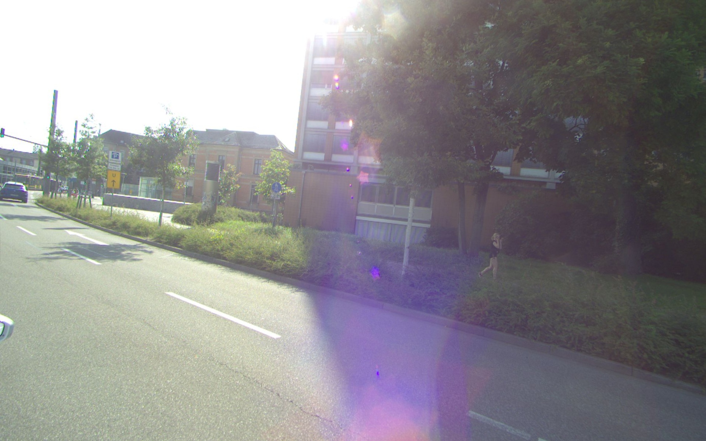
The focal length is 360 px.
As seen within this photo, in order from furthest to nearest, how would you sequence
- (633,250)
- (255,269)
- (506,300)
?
(633,250) → (255,269) → (506,300)

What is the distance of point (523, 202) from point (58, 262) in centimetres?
2249

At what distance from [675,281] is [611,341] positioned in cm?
1415

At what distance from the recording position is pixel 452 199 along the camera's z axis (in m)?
26.2

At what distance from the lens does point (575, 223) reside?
23717 millimetres

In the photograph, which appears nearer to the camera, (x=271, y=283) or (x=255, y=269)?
(x=271, y=283)

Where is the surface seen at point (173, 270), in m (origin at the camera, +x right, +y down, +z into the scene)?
(-4.32, 0.92, 8.66)

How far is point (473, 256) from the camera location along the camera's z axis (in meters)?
16.4

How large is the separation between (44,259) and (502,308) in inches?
377

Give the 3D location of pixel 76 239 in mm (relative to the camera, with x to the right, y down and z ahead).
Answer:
(-9295, 305, 12113)

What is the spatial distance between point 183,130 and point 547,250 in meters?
20.3

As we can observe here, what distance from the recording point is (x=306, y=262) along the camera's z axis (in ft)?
29.2

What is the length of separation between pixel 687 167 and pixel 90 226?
933 inches

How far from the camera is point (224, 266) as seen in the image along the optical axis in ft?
33.8

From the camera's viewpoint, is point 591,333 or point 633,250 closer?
point 591,333

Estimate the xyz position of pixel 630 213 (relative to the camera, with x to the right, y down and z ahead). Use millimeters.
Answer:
(11480, -688, 15075)

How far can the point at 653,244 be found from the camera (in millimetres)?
17622

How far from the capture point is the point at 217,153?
58.6 m

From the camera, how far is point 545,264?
19.3 metres

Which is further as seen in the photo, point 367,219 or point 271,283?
point 367,219

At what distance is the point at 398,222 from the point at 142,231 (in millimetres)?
17408

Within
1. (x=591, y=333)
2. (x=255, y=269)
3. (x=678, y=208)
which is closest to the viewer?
(x=591, y=333)

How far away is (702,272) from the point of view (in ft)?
55.1
